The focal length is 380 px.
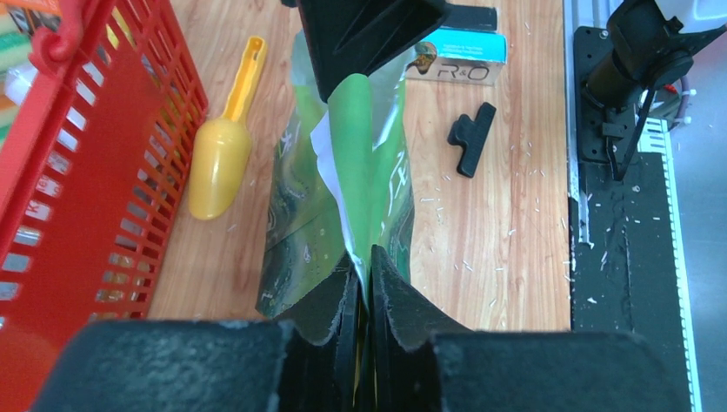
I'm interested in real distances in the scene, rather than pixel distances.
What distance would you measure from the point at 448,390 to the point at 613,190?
0.507m

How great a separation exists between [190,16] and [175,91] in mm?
208

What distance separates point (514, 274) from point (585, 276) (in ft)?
0.265

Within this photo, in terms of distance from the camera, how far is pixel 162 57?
329 millimetres

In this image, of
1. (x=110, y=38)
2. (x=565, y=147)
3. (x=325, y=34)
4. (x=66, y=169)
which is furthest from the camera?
(x=565, y=147)

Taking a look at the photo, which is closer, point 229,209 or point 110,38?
point 110,38

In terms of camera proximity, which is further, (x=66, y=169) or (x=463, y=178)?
(x=463, y=178)

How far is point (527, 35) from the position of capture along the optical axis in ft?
1.690

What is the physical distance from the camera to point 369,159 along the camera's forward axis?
0.437ft

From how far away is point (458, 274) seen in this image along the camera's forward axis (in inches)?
16.31

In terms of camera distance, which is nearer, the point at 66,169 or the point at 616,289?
the point at 66,169

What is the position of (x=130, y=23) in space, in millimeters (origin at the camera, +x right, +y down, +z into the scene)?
(-170, -134, 276)

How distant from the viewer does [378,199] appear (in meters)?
0.140

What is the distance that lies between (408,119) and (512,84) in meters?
0.150

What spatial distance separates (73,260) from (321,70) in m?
0.220

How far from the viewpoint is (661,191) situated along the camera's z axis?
0.442 m

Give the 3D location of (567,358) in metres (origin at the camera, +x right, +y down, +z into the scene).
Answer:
(0.017, 0.013, 0.032)

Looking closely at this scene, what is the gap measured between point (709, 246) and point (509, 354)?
1.811 feet

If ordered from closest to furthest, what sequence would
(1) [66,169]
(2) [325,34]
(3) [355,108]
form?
(3) [355,108] < (2) [325,34] < (1) [66,169]

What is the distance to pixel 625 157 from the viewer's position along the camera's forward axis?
44.2cm

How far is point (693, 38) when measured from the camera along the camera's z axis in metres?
0.338

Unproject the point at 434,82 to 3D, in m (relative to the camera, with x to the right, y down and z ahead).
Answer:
(0.092, -0.160, 0.488)

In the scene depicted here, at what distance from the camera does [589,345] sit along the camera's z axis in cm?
3.2
